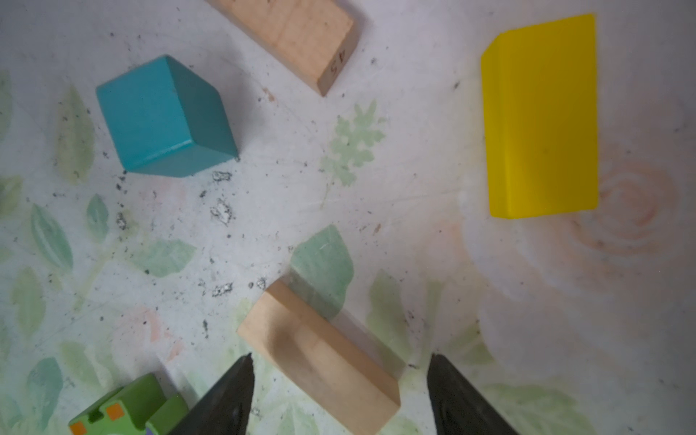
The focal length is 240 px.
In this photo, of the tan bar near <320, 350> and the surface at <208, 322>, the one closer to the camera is the tan bar near <320, 350>.
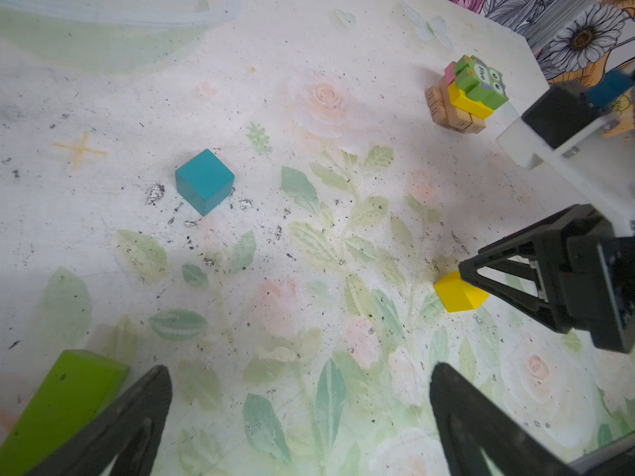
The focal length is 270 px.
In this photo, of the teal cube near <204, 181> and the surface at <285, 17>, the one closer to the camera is the teal cube near <204, 181>.
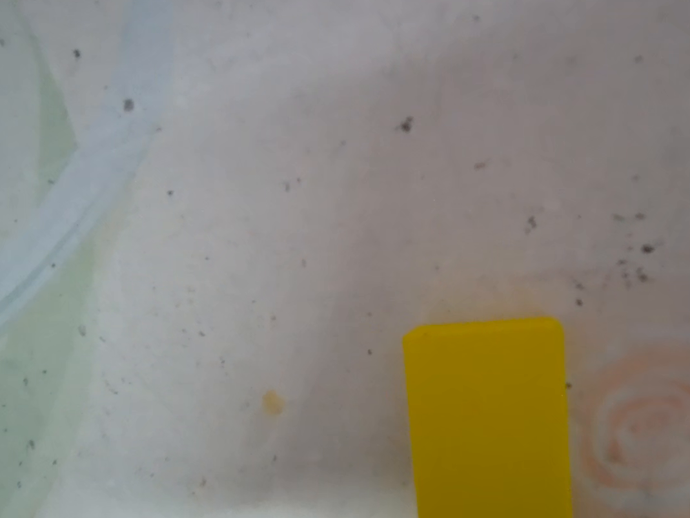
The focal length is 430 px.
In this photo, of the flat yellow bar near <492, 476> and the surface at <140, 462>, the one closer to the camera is the flat yellow bar near <492, 476>.
